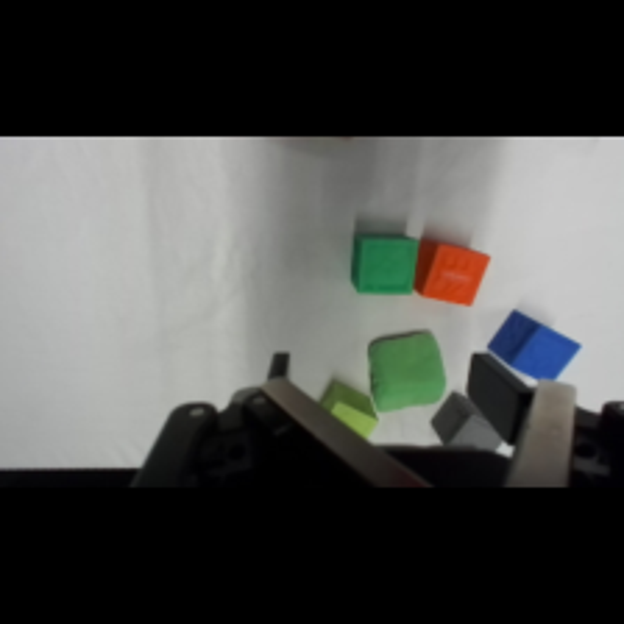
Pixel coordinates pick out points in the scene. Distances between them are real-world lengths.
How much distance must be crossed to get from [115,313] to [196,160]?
0.638ft

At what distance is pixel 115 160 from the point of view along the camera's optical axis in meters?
0.336

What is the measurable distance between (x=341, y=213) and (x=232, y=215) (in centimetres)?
11.5

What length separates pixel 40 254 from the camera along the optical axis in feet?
1.187

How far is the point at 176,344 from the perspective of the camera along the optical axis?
401 mm

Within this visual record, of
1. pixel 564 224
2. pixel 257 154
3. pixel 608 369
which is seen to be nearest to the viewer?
pixel 257 154

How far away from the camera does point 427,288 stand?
0.336m

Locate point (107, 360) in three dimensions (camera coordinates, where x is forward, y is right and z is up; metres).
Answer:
(0.404, -0.247, -0.054)

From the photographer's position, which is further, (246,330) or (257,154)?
(246,330)

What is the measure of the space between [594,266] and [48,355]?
25.47 inches

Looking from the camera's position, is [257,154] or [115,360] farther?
[115,360]

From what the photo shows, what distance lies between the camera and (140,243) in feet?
1.188

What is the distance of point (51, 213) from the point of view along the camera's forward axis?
349 millimetres

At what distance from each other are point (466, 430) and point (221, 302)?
317 mm

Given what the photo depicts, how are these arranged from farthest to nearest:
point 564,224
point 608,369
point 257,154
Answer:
1. point 608,369
2. point 564,224
3. point 257,154

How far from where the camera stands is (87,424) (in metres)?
0.429

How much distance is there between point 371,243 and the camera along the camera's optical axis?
12.78 inches

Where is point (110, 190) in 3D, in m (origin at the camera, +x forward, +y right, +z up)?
(0.345, -0.208, 0.129)

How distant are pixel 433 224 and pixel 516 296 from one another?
0.137 m

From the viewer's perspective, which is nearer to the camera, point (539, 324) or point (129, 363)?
point (539, 324)

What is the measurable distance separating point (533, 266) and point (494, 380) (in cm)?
32.6

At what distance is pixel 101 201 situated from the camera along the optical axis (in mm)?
348

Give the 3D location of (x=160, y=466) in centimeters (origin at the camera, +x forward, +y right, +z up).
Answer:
(7.9, -3.6, -3.5)
